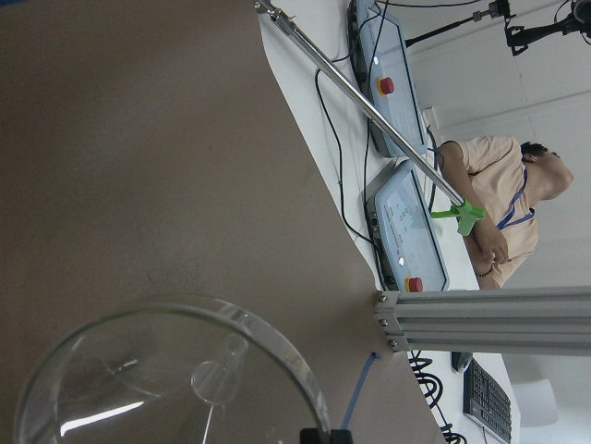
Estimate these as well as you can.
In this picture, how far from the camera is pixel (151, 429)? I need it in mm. 213
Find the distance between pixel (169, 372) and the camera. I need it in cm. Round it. 23
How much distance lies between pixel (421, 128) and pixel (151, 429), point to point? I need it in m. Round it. 0.87
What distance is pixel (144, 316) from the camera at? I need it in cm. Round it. 22
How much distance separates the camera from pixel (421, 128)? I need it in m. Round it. 0.95
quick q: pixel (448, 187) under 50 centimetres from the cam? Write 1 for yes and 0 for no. 0
